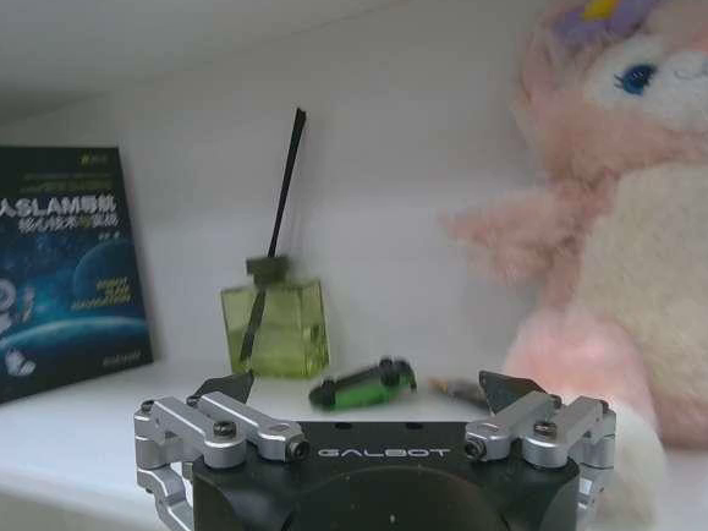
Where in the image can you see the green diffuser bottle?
(274, 329)

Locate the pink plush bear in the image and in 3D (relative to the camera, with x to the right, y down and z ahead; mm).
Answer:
(643,242), at (125, -10, 207)

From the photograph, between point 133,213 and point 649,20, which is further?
point 133,213

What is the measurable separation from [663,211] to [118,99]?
460 mm

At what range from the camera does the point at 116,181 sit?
18.06 inches

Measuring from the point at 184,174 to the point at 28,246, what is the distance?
142mm

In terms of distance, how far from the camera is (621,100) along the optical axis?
0.21 m

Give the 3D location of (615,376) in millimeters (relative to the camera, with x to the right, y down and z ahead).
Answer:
(98, 42, 180)

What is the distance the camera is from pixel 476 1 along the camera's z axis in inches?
11.88

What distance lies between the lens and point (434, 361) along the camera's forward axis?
0.35 m

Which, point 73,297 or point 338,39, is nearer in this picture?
point 338,39

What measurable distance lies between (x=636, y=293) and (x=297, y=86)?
0.27 metres

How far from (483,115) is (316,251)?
0.16 meters

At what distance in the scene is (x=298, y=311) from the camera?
13.61 inches

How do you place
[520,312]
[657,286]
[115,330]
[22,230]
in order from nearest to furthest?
[657,286]
[520,312]
[22,230]
[115,330]

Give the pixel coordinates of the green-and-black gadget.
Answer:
(362, 383)

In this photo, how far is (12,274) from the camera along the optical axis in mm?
385

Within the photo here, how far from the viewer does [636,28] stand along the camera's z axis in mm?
219

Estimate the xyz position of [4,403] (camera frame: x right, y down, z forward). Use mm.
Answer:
(-285, 112, 380)

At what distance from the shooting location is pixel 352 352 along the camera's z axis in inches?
14.92
